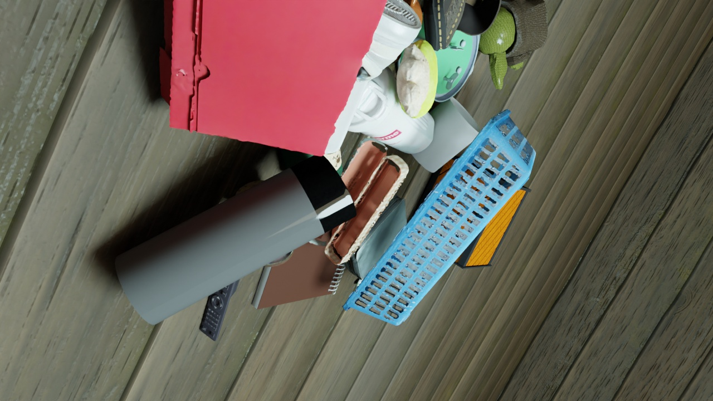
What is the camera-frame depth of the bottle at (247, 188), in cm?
64.9
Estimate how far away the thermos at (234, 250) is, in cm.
55.1
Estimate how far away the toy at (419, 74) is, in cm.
59.2
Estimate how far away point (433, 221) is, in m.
0.767
